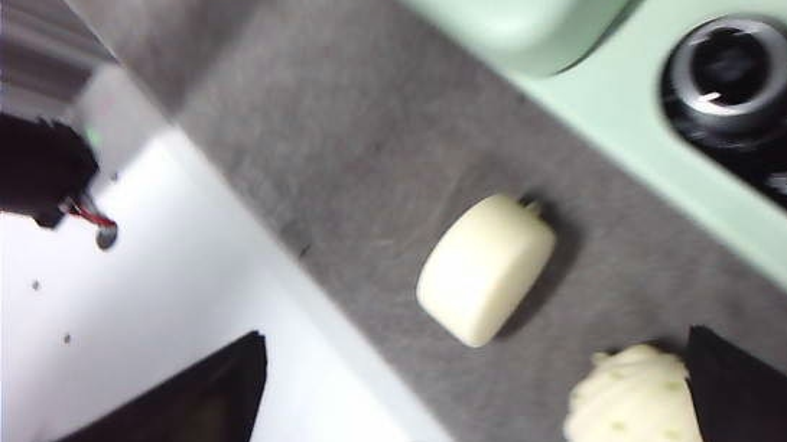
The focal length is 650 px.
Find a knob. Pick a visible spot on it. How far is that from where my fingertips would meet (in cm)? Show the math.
Where the fingertips would meet: at (478, 350), depth ≈ 12.3 cm
Knob: at (732, 67), depth ≈ 20.6 cm
Ahead = object depth - fingertip depth = 20.6 - 12.3 = 8.3 cm
Right of the fingertips ≈ 8.1 cm
Down from the fingertips ≈ -7.0 cm
Straight-line distance = √(ahead² + right² + down²) = √(8.3² + 8.1² + (-7.0)²) = 13.5 cm
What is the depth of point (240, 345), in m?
0.114
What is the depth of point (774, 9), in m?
0.223
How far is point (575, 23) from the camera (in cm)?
22.9
